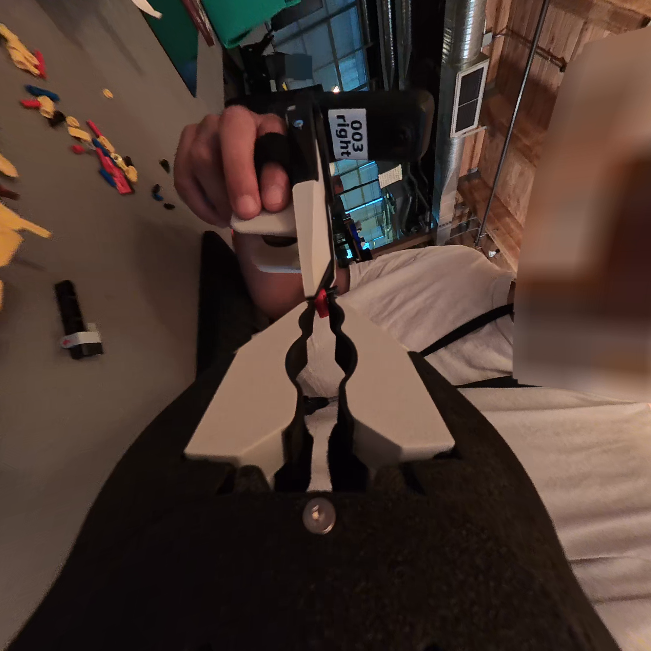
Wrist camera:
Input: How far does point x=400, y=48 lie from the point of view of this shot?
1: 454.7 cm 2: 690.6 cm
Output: 1
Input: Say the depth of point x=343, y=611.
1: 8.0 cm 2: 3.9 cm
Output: 2
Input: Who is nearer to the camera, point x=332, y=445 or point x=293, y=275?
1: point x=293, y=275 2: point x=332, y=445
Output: 2
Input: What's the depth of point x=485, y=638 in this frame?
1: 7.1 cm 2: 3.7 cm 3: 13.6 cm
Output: 2
